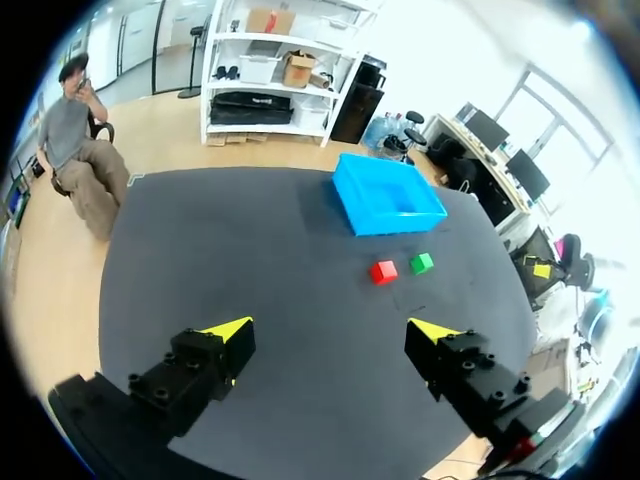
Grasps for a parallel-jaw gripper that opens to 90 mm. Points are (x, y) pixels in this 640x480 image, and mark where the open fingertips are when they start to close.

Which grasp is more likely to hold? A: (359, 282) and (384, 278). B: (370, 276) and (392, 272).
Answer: B

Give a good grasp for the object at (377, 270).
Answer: [[360, 264], [398, 273]]

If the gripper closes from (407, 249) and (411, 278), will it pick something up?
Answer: No

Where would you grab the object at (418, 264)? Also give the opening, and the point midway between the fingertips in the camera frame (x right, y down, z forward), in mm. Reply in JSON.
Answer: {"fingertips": [[415, 251], [421, 280]], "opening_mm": 66, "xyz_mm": [178, 41, 394]}

